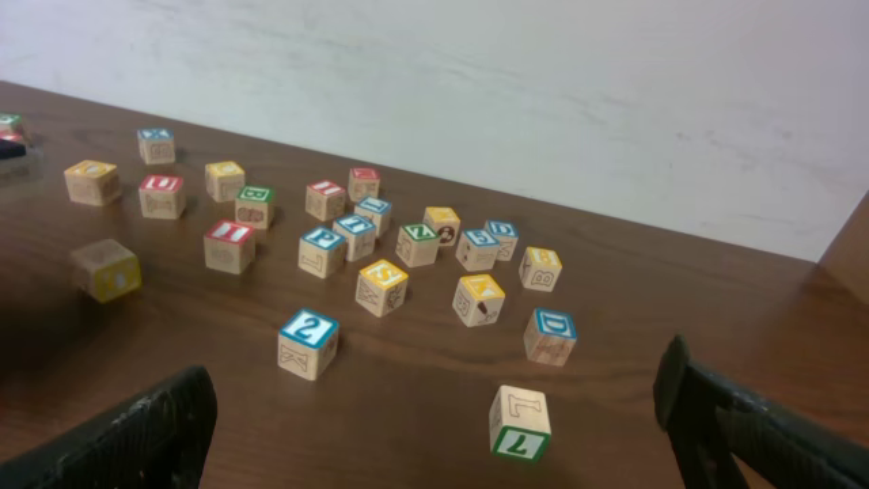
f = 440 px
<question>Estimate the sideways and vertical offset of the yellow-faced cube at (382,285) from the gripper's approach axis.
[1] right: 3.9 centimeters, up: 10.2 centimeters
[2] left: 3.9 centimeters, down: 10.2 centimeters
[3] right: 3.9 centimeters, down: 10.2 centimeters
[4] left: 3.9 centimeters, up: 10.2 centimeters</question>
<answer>2</answer>
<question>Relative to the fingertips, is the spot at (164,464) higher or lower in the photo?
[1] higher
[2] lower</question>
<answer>2</answer>
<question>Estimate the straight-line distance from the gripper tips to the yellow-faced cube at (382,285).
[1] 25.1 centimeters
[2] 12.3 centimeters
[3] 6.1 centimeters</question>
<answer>1</answer>
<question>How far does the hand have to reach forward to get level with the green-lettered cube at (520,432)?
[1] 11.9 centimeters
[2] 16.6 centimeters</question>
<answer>1</answer>
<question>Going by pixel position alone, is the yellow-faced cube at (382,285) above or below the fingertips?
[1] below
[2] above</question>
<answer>2</answer>
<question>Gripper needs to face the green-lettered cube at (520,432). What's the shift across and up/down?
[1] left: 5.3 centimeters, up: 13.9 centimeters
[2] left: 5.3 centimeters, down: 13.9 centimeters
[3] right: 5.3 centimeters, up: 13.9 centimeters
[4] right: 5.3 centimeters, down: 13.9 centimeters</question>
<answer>4</answer>
